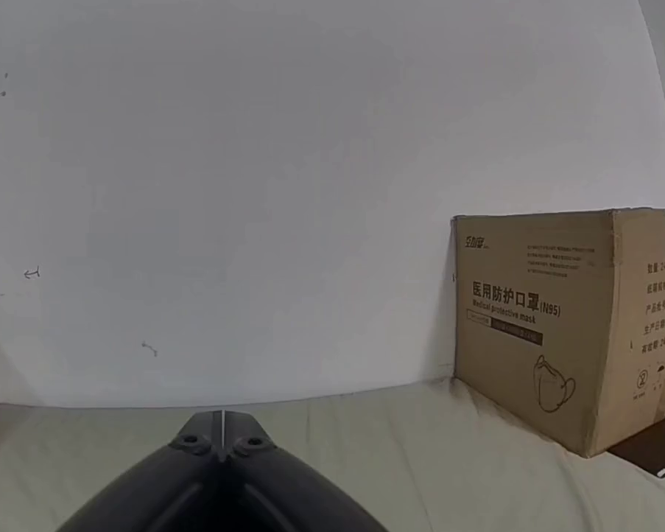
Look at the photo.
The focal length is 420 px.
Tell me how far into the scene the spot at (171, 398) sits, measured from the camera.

That's 109.5cm.

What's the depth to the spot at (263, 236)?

That's 113.5cm.

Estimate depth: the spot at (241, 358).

It's roughly 114.3cm from the lens.

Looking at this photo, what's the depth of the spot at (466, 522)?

It's about 60.2cm away.

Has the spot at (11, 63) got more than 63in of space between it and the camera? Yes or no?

no

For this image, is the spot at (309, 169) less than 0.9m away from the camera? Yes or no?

no

